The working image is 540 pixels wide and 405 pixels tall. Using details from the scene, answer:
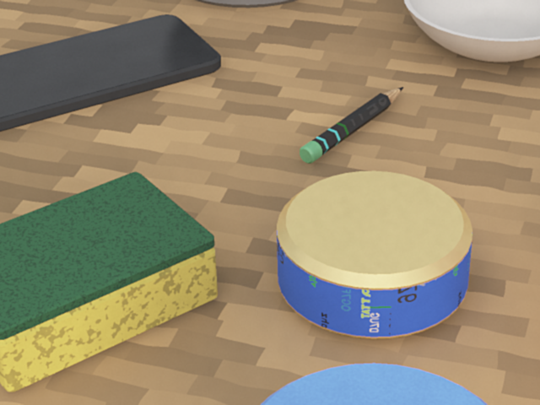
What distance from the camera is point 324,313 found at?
0.51 meters

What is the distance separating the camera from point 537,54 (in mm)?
696

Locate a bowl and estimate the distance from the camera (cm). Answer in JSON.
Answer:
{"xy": [500, 25], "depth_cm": 74.5}

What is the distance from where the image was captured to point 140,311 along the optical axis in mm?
513

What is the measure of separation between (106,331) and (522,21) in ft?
1.21

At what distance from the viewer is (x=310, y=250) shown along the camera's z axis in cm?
51.0

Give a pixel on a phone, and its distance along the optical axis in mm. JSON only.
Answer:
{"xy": [76, 73], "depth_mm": 697}

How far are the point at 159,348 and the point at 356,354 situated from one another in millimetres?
83

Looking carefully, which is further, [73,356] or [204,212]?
[204,212]

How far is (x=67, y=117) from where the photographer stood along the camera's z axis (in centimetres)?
67.3

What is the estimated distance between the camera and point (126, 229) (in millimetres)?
525

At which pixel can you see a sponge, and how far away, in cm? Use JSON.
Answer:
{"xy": [75, 278], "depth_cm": 49.8}

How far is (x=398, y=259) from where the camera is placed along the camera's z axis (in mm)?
503

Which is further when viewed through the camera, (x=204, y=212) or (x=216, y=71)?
(x=216, y=71)

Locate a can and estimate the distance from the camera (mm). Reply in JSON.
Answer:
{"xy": [374, 255], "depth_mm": 506}

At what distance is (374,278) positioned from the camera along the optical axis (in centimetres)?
49.5

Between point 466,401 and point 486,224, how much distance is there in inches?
11.64

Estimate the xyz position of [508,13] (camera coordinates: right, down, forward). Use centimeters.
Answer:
(14.9, -11.8, 75.7)

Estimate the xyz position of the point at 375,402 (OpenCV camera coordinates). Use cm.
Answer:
(2.6, 4.8, 29.4)

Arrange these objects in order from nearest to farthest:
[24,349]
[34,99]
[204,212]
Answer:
[24,349], [204,212], [34,99]

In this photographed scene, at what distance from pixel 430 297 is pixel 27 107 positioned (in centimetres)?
27.2
